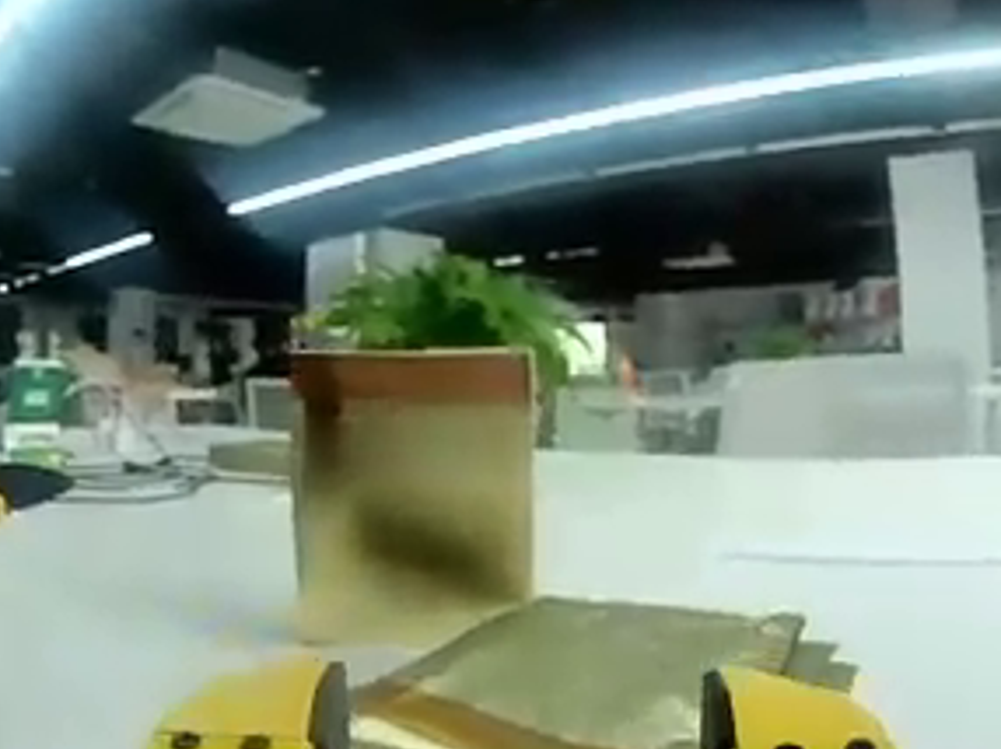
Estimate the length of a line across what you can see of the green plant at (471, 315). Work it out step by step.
Physical size: about 31.6 cm
Endpoints: (344, 288), (566, 335)
Size in the image = sqrt((566 - 344)^2 + (335 - 288)^2) = 227 px
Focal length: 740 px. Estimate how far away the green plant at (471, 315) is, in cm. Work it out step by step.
Distance from the camera = focal length * physical size / size in the image = 740 * 31.6 / 227 = 103.0 cm
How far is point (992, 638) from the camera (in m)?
0.291
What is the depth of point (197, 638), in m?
0.324
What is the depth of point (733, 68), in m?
3.944
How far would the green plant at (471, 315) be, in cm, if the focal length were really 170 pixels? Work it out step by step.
Distance from the camera = focal length * physical size / size in the image = 170 * 31.6 / 227 = 23.7 cm
